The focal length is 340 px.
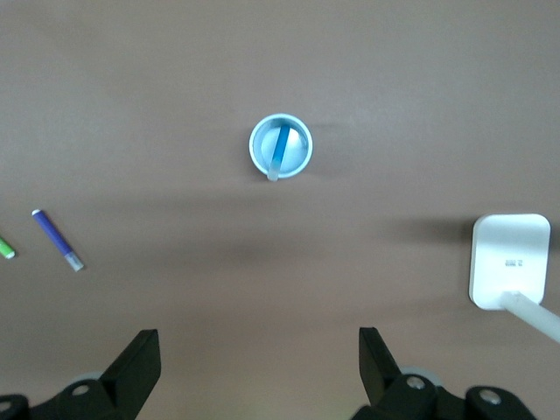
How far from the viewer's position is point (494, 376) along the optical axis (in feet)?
2.067

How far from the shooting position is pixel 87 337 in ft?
2.170

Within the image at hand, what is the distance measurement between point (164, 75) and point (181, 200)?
213mm

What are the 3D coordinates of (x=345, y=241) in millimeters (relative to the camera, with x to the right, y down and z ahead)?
(112, 54, 601)

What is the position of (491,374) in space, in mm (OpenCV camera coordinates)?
(393, 306, 629)

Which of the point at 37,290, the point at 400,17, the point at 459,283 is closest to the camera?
the point at 400,17

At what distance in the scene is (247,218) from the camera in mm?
602

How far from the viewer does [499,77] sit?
54.0 centimetres

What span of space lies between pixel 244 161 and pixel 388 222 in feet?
0.890

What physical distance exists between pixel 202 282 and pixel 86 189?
0.269 meters

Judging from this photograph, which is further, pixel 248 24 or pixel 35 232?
pixel 35 232

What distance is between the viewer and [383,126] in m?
0.563

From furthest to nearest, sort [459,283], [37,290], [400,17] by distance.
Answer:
[37,290]
[459,283]
[400,17]

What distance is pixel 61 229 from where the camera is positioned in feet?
2.045

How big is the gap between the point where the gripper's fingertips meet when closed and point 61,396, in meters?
0.084

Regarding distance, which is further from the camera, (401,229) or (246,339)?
(246,339)

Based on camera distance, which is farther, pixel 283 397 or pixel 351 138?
pixel 283 397

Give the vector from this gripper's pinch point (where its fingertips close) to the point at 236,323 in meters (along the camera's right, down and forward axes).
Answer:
(-0.075, 0.152, 0.475)

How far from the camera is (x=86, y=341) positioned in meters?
0.663

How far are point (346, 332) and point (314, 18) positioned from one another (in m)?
0.547

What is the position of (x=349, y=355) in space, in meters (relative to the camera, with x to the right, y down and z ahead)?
(0.128, 0.273, 0.638)

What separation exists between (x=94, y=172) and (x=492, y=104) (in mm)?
689

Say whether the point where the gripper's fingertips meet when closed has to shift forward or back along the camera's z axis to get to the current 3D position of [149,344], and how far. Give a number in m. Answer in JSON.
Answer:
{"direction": "back", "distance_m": 0.026}

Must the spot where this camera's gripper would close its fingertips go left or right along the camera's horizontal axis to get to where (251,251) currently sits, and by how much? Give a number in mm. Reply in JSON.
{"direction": "left", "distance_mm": 44}

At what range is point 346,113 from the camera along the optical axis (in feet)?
1.846

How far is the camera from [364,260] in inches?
23.81

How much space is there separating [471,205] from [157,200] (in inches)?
21.61
